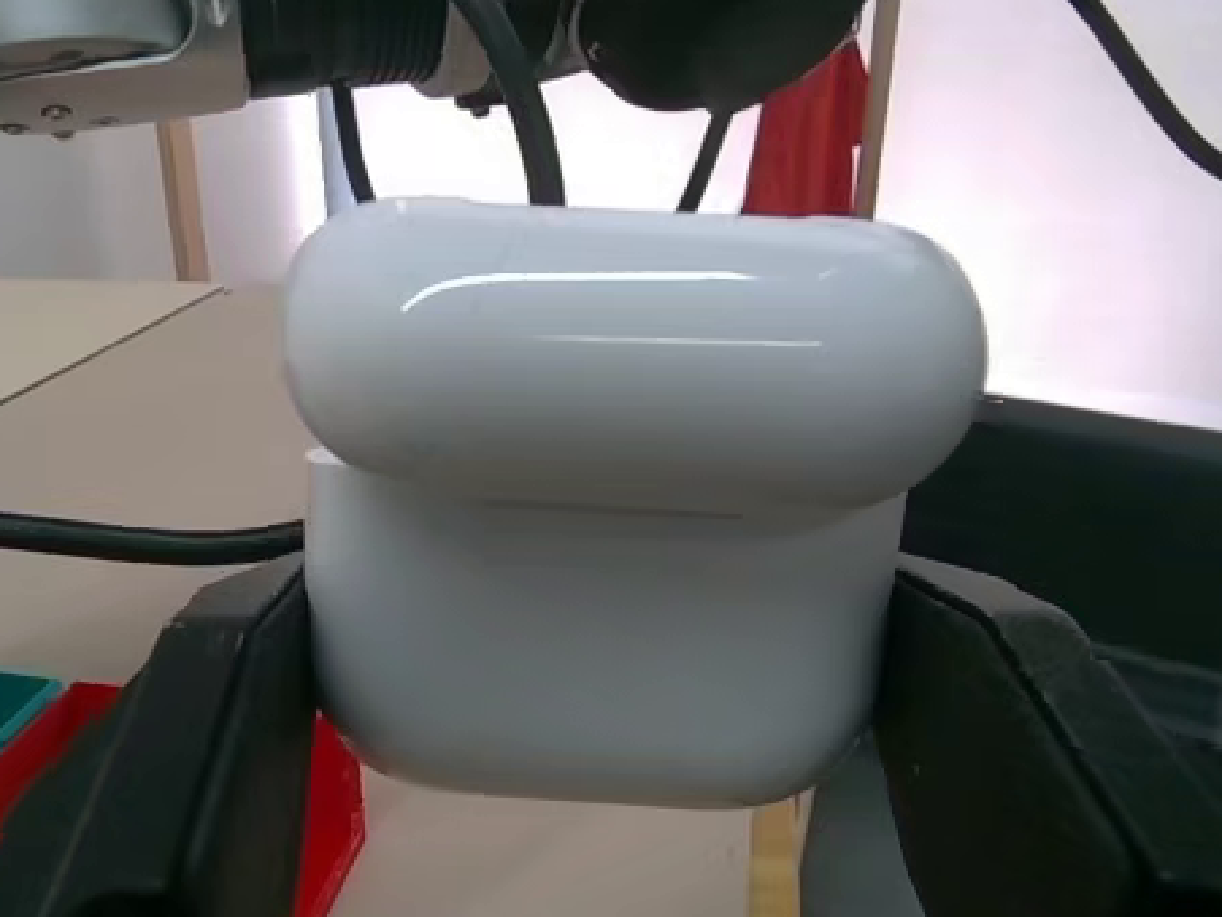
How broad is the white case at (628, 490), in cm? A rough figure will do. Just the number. 5
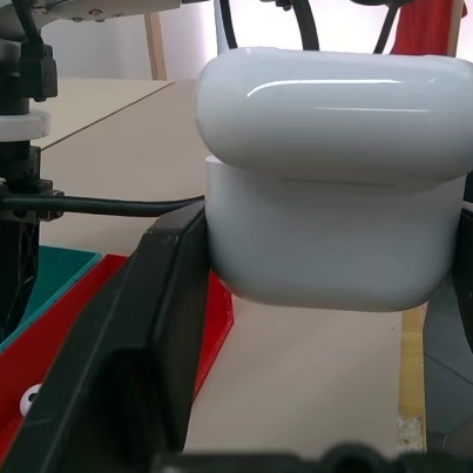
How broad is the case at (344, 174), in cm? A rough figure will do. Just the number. 5
